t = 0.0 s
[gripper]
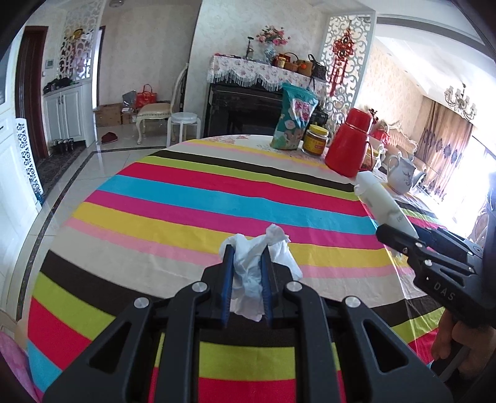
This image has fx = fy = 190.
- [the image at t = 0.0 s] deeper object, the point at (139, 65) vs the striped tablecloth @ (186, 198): The point at (139, 65)
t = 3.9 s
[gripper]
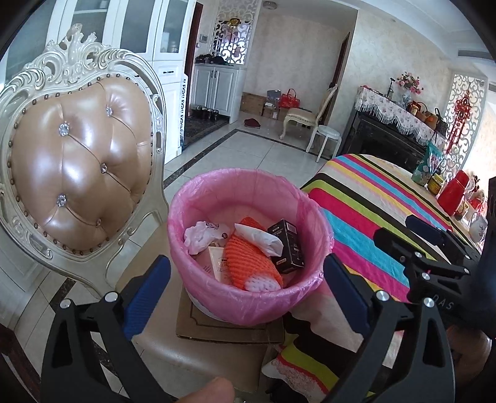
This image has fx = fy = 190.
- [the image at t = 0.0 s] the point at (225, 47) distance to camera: 1.77 metres
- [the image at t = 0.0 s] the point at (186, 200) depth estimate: 0.35 metres
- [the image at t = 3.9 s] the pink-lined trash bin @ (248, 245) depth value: 0.30 metres
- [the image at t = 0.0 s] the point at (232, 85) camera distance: 1.85 metres
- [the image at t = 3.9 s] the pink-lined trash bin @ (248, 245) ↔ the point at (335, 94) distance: 2.85 metres
